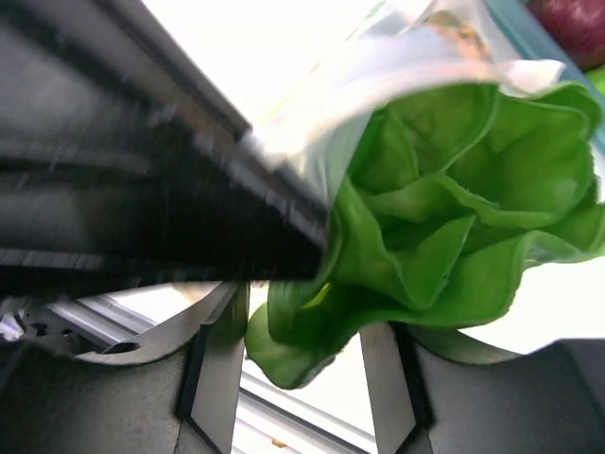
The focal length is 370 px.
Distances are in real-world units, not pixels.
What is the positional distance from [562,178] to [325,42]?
286 millimetres

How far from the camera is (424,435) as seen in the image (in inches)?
2.72

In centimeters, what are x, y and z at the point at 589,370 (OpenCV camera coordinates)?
(2.5, 1.2, 3.3)

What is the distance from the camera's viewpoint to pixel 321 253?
70 millimetres

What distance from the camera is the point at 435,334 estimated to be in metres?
0.084

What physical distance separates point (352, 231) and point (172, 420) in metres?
0.048

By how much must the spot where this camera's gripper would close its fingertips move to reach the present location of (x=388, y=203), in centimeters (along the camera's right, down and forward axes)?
(2.1, -2.6, -6.4)

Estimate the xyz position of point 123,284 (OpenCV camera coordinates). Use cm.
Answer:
(-3.2, 0.9, 6.4)

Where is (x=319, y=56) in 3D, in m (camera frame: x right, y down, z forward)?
(0.011, -0.154, 0.326)

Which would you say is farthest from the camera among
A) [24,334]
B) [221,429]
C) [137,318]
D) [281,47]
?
[24,334]

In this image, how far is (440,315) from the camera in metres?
0.080

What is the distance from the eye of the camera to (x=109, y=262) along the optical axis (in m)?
0.065

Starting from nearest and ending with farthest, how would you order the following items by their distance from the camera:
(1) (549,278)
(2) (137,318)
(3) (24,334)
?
(1) (549,278) → (2) (137,318) → (3) (24,334)

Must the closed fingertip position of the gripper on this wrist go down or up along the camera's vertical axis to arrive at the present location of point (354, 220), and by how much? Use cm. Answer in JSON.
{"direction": "up", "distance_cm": 2.1}

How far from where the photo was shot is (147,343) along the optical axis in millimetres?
77

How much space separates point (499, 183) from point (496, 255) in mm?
23

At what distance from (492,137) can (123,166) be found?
82 mm

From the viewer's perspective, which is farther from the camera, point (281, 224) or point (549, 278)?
point (549, 278)

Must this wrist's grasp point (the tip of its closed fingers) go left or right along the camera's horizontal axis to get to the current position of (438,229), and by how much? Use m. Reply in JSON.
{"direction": "right", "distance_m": 0.031}

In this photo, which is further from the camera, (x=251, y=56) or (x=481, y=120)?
(x=251, y=56)

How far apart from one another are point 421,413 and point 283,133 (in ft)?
0.184

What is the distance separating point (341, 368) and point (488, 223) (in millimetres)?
263

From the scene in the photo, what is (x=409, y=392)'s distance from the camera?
7.4 cm

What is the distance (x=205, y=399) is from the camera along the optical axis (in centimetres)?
8.4

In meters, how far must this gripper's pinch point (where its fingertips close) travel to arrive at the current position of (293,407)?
0.235

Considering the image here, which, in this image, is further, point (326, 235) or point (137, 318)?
point (137, 318)

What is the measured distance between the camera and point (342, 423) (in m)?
0.317
